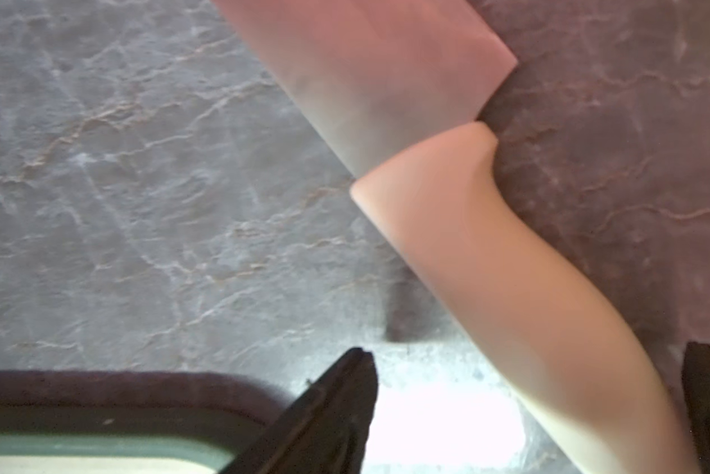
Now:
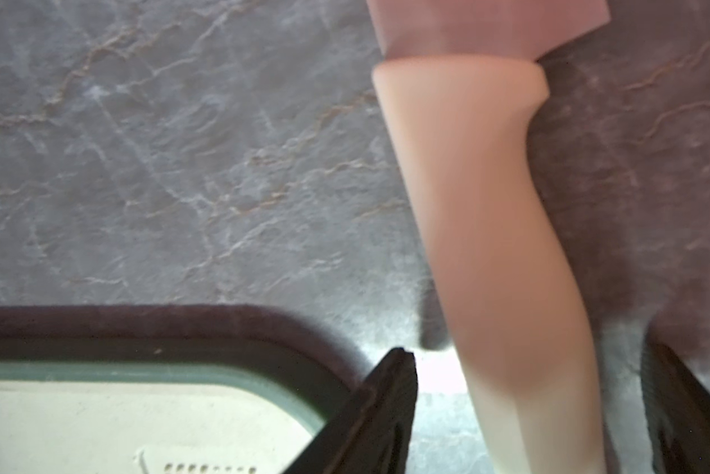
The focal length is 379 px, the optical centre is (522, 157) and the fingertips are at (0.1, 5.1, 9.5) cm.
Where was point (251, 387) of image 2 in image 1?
[208, 460]
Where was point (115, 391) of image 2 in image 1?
[54, 465]
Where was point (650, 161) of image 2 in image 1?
[600, 252]
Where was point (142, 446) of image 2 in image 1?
out of view
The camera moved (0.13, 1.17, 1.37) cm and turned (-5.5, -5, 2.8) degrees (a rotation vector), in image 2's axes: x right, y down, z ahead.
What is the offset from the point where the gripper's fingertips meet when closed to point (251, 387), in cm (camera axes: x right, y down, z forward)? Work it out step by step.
Same point in image 1: (208, 460)
Lens distortion: small
Corrected for the turn = (208, 460) rotated by (5.5, 5, -2.8) degrees = (290, 401)
Parallax in x = 290 - 251 = 39 px
Pixels from centre = 290 - 522 = -232 px
Depth = (focal length × move right - pixels from centre × move ahead) / parallax = (379 × 0.13 - (-232) × 1.37) / 39 = (49.27 - (-317.84)) / 39 = 367.11 / 39 = 9.4 cm
Right of the camera ≈ -6.8 cm
Down from the camera ≈ 5.3 cm
From the fingertips = (right, down, depth) - fingertips = (-6.8, 5.3, 9.4) - (0.1, 5.1, 9.5) = (-6.9, 0.2, -0.1) cm
Would the fingertips close on that exact spot? no
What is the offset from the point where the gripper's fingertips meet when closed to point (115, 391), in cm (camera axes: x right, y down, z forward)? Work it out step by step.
Same point in image 1: (54, 465)
Lens distortion: small
Corrected for the turn = (54, 465) rotated by (5.5, 5, -2.8) degrees = (168, 403)
Parallax in x = 168 - 115 = 53 px
Pixels from centre = 168 - 522 = -354 px
Depth = (focal length × move right - pixels from centre × move ahead) / parallax = (379 × 0.13 - (-354) × 1.37) / 53 = (49.27 - (-484.98)) / 53 = 534.25 / 53 = 10.1 cm
Right of the camera ≈ -10.9 cm
Down from the camera ≈ 5.8 cm
From the fingertips = (right, down, depth) - fingertips = (-10.9, 5.8, 10.1) - (0.1, 5.1, 9.5) = (-11.0, 0.7, 0.6) cm
Would the fingertips close on that exact spot? no
